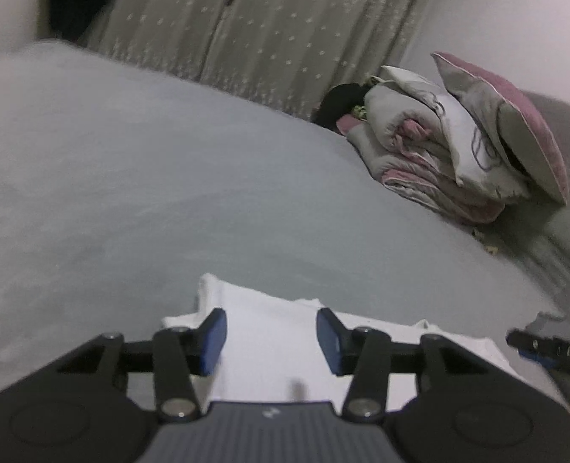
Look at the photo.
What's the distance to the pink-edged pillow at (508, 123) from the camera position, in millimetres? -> 638
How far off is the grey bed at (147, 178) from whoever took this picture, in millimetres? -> 345
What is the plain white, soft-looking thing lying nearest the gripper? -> A piece of white cloth
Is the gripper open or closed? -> Open
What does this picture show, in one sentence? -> A robot's black gripper is over a white cloth lying on a grey bed, with folded bedding and pillows piled at the far side in front of a patterned curtain.
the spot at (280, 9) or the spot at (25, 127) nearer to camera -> spot at (25, 127)
